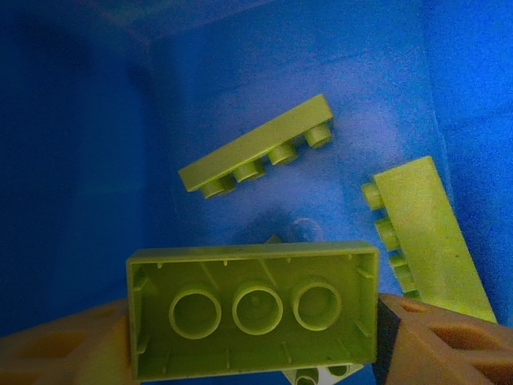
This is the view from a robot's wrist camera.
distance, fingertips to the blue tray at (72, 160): 3.4 inches
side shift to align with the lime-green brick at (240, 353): 0.2 inches to the left
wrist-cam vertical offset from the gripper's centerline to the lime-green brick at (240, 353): 0.1 inches down
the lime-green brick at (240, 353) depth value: 3.3 inches
